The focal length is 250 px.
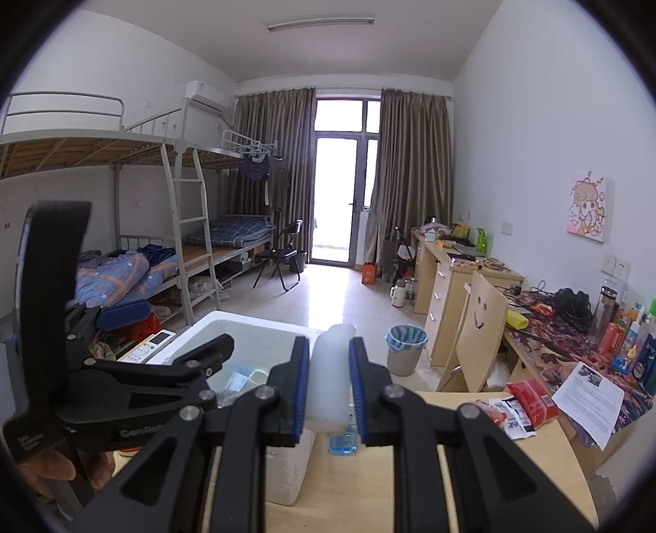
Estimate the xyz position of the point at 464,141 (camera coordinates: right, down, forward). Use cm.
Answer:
(168.3, -170.2, 242.0)

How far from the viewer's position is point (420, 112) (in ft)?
9.10

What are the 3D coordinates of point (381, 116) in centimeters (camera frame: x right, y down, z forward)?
(73.5, -226.4, 290.5)

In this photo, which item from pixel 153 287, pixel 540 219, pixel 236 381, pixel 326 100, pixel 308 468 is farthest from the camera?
pixel 326 100

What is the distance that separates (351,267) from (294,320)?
5.851 feet

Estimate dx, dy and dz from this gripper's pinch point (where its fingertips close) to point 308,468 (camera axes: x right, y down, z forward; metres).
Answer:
(-0.027, 0.215, 0.135)

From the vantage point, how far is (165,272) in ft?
5.02

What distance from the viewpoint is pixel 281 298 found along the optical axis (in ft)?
8.46

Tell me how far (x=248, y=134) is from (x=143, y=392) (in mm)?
4136

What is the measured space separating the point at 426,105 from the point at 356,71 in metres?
1.16

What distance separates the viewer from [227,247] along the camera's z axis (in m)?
2.77

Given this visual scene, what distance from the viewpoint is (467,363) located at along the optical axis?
0.89m

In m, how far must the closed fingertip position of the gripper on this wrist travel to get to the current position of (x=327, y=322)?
2.07

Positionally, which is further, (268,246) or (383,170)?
(268,246)

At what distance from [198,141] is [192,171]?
1.465ft

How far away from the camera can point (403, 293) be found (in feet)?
8.29

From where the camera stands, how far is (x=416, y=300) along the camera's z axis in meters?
2.39

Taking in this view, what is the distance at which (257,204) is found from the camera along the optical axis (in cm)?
358.3

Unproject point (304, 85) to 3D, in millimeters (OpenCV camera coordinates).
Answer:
(-366, -2949, 2978)

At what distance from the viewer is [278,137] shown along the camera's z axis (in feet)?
10.62

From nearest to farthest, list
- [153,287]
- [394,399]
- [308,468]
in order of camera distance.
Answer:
[394,399] < [308,468] < [153,287]

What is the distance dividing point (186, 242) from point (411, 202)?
298.2 centimetres

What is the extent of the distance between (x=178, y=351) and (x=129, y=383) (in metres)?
0.17

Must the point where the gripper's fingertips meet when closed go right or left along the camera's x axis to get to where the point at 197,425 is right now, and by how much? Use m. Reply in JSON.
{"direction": "left", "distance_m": 0.039}

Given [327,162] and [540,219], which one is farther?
[327,162]

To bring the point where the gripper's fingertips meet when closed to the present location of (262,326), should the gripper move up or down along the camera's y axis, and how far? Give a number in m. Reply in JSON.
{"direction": "down", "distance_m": 0.024}

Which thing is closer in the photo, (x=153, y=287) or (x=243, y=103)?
(x=153, y=287)
